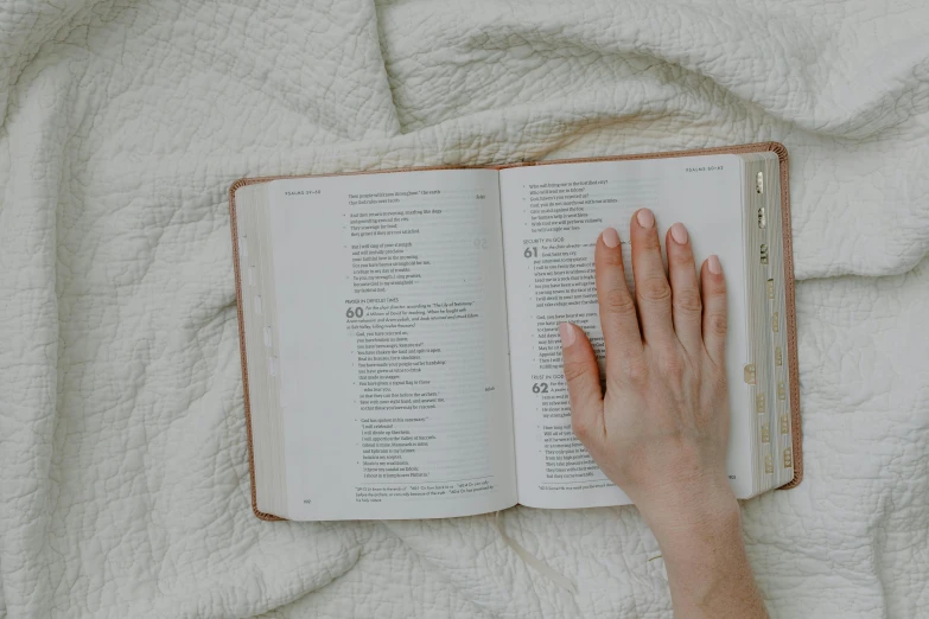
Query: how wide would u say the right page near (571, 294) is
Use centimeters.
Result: 14.5 centimeters
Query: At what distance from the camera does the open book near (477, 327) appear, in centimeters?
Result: 67.9 centimeters
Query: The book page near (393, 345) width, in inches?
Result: 5.2 inches
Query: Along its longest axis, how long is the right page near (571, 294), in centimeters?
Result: 21.1 centimeters
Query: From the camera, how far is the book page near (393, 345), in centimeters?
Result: 68.0 centimeters
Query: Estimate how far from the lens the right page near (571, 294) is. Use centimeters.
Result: 67.8 centimeters
